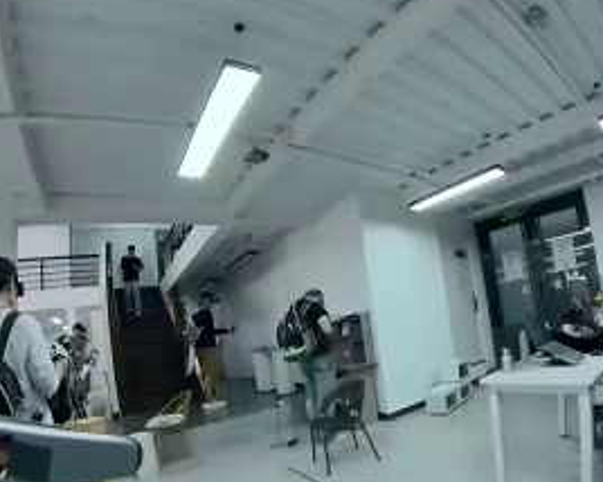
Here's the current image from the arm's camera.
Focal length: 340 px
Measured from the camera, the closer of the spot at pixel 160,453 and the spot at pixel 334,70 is the spot at pixel 334,70.
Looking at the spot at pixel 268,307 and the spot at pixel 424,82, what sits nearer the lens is the spot at pixel 424,82.
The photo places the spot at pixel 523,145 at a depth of 10 feet.
